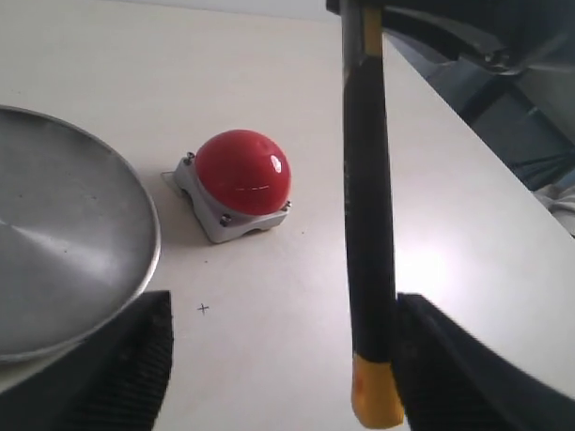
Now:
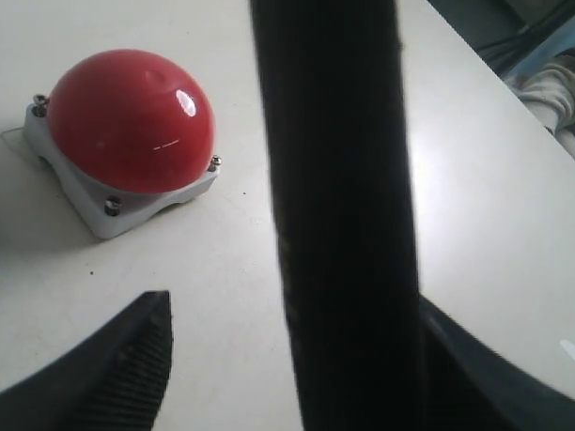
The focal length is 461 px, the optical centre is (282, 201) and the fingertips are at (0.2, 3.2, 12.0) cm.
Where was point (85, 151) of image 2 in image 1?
[215, 184]
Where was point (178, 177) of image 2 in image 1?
[265, 209]
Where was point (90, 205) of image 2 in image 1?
[211, 218]
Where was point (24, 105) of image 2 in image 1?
[179, 157]
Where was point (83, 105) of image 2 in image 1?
[218, 157]
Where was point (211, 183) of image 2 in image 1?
[283, 220]
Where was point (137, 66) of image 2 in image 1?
[252, 139]
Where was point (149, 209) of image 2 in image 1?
[244, 227]
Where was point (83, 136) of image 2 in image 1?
[215, 175]
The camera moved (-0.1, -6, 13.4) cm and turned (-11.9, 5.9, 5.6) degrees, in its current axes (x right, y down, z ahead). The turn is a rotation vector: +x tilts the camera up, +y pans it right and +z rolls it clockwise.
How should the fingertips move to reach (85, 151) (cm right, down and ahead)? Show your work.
In image 1: (215, 184)
Lens distortion: small
With the camera's turn undone = (215, 184) rotated by (11.9, -5.9, -5.6) degrees = (157, 94)
Parallax in x = 157 - 85 = 72 px
Pixels from centre = 157 - 282 = -125 px
Depth = (focal length * move right - pixels from centre * move ahead) / parallax = (461 * (-0.1) - (-125) * 13.4) / 72 = (-46.1 - (-1675)) / 72 = 1628.9 / 72 = 22.6 cm
Right of the camera: about -9.5 cm
Down from the camera: about -2.4 cm
From the fingertips = (right, down, depth) - fingertips = (-9.5, -2.4, 22.6) - (0.2, 3.2, 12.0) = (-9.7, -5.6, 10.6) cm
Between the fingers? no
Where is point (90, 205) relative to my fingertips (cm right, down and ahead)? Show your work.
In image 1: (211, 218)
Lens distortion: small
With the camera's turn undone = (211, 218) rotated by (11.9, -5.9, -5.6) degrees = (157, 130)
Parallax in y = 130 - 205 = -75 px
Pixels from centre = 130 - 201 = -71 px
Depth = (focal length * move down - pixels from centre * move ahead) / parallax = (461 * (-6) - (-71) * 13.4) / (-75) = (-2766 - (-951.4)) / (-75) = -1814.6 / (-75) = 24.2 cm
Right of the camera = (x - centre x) * depth / focal length = (90 - 282) * 24.2 / 461 = -10.1 cm
Down from the camera = (y - centre y) * depth / focal length = (205 - 201) * 24.2 / 461 = 0.2 cm
From the fingertips = (right, down, depth) - fingertips = (-10.1, 0.2, 24.2) - (0.2, 3.2, 12.0) = (-10.3, -3.0, 12.2) cm
Between the fingers? no
